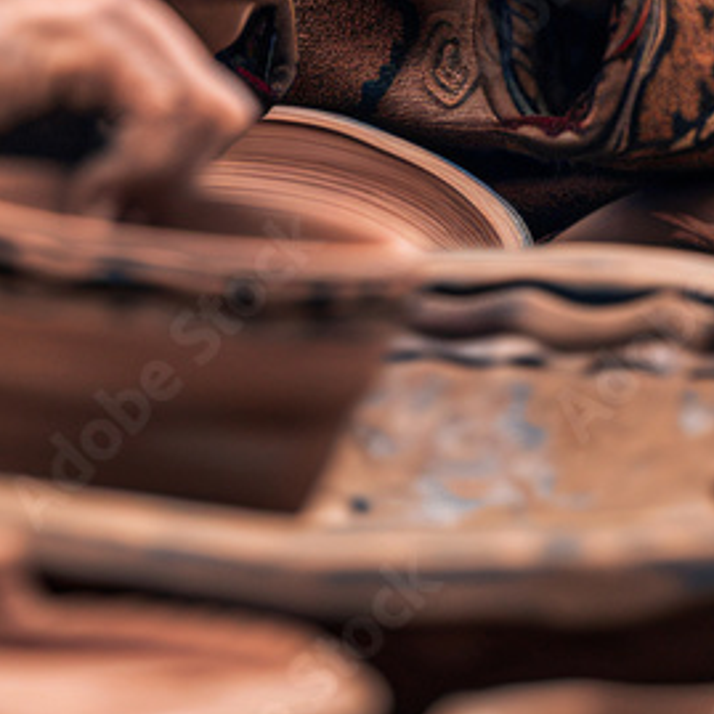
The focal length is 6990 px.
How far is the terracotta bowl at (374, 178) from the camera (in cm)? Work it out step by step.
Edge pixels: (232, 143), (532, 239)
Physical span ≈ 10.7 cm
Span in the image = √((532 - 232)² + (239 - 143)²) = 315 px
Distance = focal length · physical span / span in the image = 6990 · 10.7 / 315 = 237.4 cm
